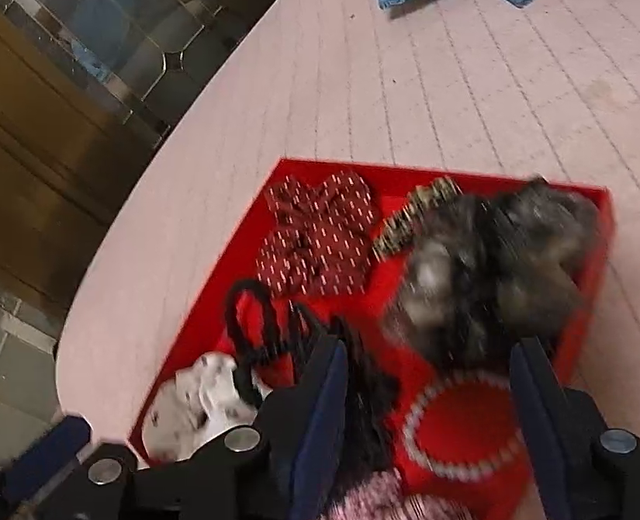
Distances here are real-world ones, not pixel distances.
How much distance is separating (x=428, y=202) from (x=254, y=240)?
155 mm

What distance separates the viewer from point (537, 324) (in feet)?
0.522

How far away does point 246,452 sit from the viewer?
0.258 ft

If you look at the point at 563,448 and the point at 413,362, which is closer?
the point at 563,448

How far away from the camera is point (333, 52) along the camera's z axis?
0.469 metres

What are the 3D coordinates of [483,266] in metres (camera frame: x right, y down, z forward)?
(0.068, 0.003, 0.192)

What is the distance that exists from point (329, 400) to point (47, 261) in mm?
976

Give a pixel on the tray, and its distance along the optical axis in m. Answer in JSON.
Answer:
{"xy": [602, 248], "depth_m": 0.185}

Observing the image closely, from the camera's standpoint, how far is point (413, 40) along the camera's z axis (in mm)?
395

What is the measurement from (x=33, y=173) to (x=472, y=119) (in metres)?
0.860

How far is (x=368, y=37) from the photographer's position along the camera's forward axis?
442 millimetres

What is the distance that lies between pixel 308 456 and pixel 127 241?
532 millimetres

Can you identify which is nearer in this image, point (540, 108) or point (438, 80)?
point (540, 108)

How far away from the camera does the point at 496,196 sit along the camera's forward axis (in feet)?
0.671

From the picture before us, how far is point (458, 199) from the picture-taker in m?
0.218

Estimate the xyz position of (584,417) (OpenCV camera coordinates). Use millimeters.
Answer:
(48, 31, 77)

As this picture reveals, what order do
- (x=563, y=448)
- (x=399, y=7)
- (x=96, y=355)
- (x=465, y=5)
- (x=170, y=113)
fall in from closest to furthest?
(x=563, y=448), (x=465, y=5), (x=399, y=7), (x=96, y=355), (x=170, y=113)

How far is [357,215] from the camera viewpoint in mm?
293
